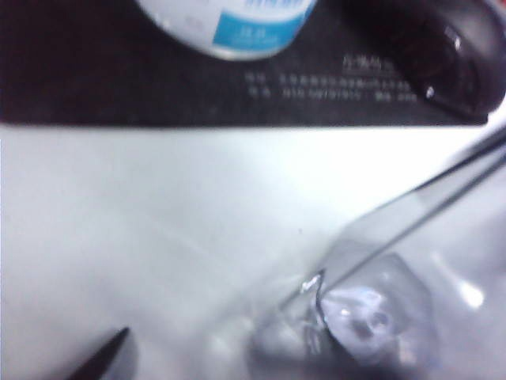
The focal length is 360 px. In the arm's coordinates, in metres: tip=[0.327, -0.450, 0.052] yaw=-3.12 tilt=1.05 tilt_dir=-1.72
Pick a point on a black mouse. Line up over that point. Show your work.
Black mouse: at (447, 43)
Spot straight below the gripper: (212, 342)
Error right in the image: about 0.104 m
Error up in the image: about 0.145 m
Image right, in the arm's axes = (cos(yaw), sin(yaw)) = (cos(-3.12), sin(-3.12)) = (-1.000, -0.022)
Image up, in the arm's axes = (-sin(yaw), cos(yaw)) = (0.022, -1.000)
Move = error right * image right + error up * image up = 0.104 * (-1.000, -0.022) + 0.145 * (0.022, -1.000) = (-0.101, -0.147) m
Goal = tip + move = (0.327, -0.450) + (-0.101, -0.147) = (0.226, -0.597) m
Distance to move = sqrt((-0.101)^2 + (-0.147)^2) = 0.178 m
Lined up already (within 0.02 m)? 0.178 >= 0.02, so no
